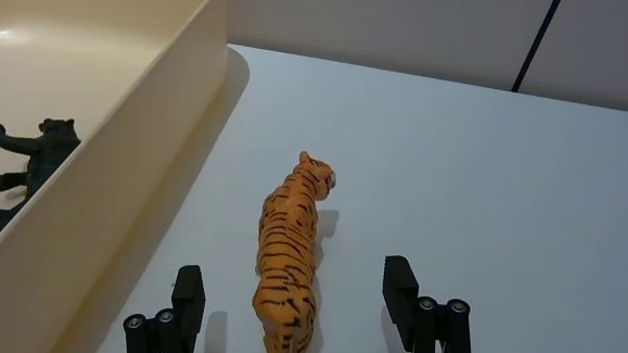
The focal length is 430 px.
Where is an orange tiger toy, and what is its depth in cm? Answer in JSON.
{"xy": [282, 300], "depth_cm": 15.5}
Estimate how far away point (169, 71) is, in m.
0.21
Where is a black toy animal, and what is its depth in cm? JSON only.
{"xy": [49, 150], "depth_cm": 23.4}
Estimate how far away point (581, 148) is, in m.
0.28
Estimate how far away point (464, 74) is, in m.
0.33
